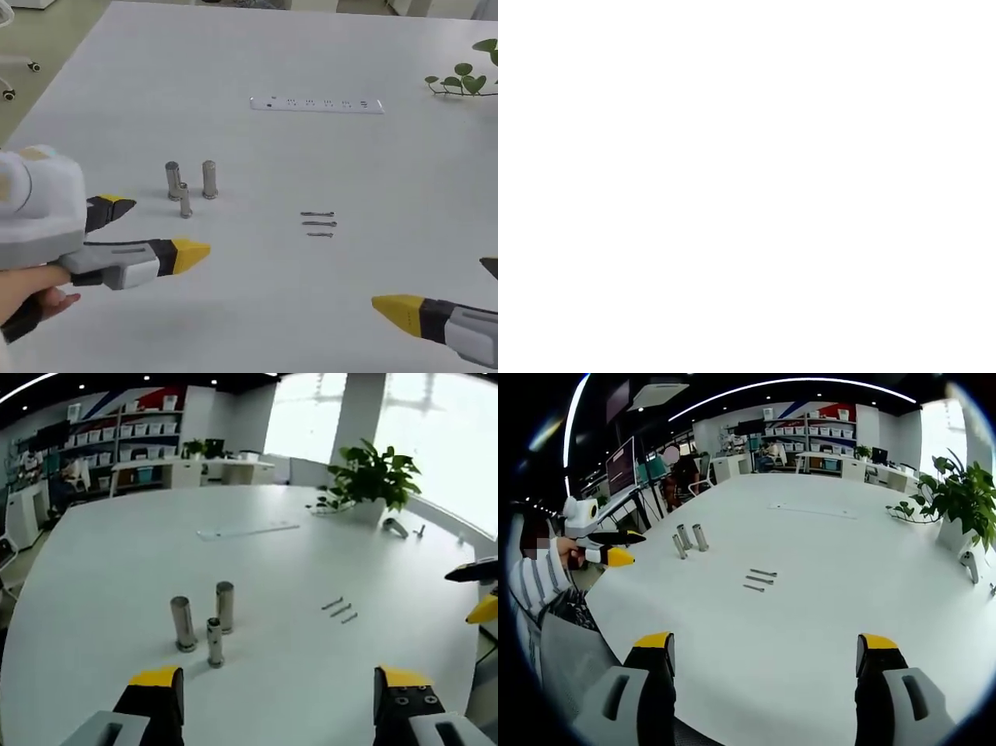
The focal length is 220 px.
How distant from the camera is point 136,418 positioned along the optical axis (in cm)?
364.1

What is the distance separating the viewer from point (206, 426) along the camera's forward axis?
15.126 ft

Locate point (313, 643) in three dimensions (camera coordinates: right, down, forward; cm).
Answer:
(7.9, 10.6, 25.0)

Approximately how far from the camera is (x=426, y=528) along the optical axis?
41.29 inches

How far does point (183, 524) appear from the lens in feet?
1.831

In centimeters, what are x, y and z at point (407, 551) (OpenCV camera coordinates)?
(52.8, -3.7, 59.6)

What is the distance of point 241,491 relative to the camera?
97.9 centimetres

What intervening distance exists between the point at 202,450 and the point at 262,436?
170.5cm

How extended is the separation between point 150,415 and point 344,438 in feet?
13.488

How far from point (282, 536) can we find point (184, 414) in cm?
506.8

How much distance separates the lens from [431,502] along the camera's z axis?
1672 millimetres

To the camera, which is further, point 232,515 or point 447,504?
point 447,504

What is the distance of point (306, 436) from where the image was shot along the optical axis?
3.101m

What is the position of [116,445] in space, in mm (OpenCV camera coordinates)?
(-2951, -2490, 3605)

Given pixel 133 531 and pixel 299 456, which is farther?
pixel 299 456

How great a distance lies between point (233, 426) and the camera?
15.937 feet

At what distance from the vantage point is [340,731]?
0.145m

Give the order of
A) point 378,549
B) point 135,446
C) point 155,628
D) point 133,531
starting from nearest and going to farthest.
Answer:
point 155,628
point 133,531
point 378,549
point 135,446

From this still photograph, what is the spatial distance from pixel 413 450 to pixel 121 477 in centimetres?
517.5

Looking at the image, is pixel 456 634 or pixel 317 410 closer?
pixel 456 634

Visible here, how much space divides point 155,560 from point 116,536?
17.9 cm

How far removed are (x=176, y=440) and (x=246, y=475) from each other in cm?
251.8

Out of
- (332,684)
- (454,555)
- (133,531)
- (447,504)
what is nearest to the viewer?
(332,684)
